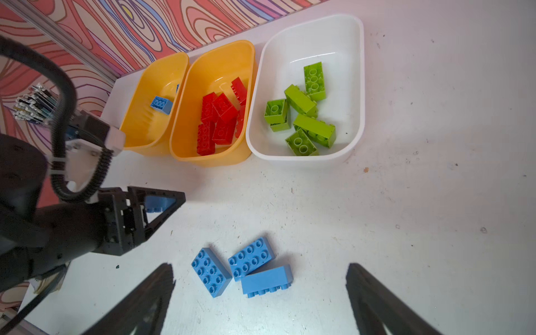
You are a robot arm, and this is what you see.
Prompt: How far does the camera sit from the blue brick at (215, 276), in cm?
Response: 28 centimetres

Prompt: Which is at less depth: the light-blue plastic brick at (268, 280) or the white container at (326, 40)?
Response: the light-blue plastic brick

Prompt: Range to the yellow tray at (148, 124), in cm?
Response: 50 centimetres

